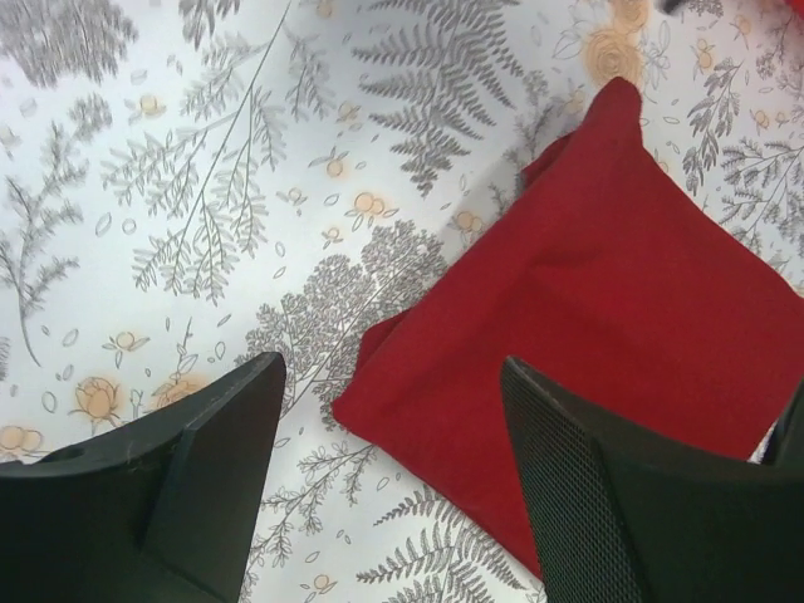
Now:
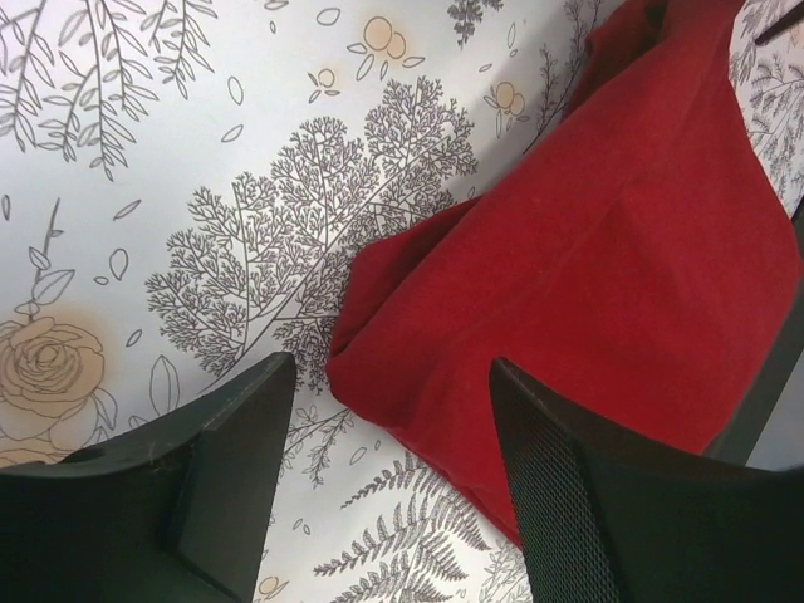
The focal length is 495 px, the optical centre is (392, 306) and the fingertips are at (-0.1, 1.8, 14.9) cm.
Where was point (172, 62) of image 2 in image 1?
[246, 241]
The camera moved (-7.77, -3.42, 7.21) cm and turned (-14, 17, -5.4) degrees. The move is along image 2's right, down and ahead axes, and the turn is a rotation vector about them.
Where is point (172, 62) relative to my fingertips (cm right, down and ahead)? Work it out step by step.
Match in image 1: (246, 241)
Lens distortion: small
With the camera's turn undone = (246, 241) rotated by (14, -17, 5.4) degrees = (61, 64)
Parallax in x = 61 - 172 = -111 px
Pixels from centre = 61 - 392 = -331 px
Depth = (focal length × move right - pixels from centre × move ahead) / parallax = (495 × (-7.77) - (-331) × 7.21) / (-111) = (-3846.15 - (-2386.51)) / (-111) = -1459.64 / (-111) = 13.1 cm
Right of the camera = (x - centre x) × depth / focal length = (172 - 392) × 13.1 / 495 = -5.8 cm
Down from the camera = (y - centre y) × depth / focal length = (62 - 306) × 13.1 / 495 = -6.5 cm
Offset = (right, down, depth) - fingertips = (-5.8, -6.5, 13.1) - (-0.1, 1.8, 14.9) = (-5.7, -8.3, -1.8) cm
Is that point where the fingertips would close? no
